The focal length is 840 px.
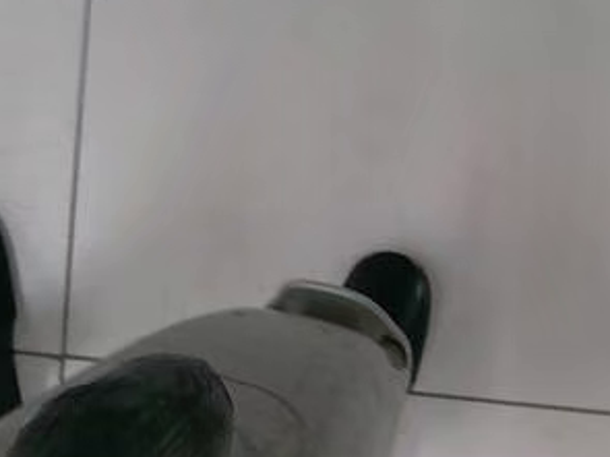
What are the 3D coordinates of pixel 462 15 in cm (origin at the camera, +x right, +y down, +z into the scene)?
(11.3, -15.2, 60.7)

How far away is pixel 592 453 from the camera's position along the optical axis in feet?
1.914

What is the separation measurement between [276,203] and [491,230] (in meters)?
0.156

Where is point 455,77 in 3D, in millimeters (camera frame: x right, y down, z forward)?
(108, -107, 602)

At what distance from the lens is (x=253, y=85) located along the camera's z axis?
62.5 centimetres

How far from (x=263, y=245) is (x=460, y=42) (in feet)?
0.664

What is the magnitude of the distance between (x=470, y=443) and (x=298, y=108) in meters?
0.274

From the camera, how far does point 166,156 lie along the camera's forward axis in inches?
24.89

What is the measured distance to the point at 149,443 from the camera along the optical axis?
8.1 centimetres

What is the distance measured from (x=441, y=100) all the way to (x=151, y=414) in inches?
21.33

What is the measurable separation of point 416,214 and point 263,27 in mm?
176

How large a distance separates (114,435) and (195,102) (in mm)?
568

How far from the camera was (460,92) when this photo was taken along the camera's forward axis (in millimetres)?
601

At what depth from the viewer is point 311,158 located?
2.010 ft

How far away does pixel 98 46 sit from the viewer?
649mm

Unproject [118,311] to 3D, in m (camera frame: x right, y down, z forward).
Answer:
(-0.135, 0.062, 0.629)

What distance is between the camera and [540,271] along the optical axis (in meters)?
0.585

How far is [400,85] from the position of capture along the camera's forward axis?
0.608 metres
